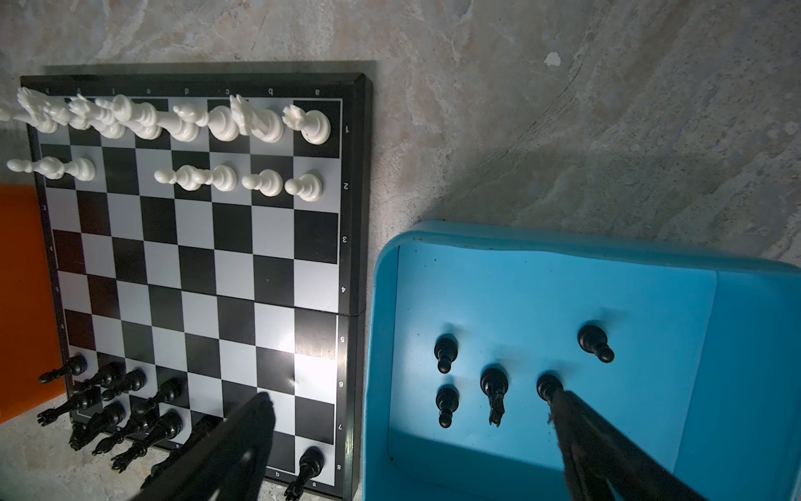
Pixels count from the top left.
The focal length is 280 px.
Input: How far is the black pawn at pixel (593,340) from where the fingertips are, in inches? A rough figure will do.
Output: 5 inches away.
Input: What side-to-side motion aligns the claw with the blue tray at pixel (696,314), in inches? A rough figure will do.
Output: 7 inches right to line up with the blue tray at pixel (696,314).
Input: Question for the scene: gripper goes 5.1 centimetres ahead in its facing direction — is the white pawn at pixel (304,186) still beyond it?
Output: Yes
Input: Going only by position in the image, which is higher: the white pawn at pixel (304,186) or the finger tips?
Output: In the image, the white pawn at pixel (304,186) appears higher than the finger tips.
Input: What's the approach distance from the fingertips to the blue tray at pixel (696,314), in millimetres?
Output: The blue tray at pixel (696,314): 65 millimetres.
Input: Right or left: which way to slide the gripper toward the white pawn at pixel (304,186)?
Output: Left, as far as I can tell.
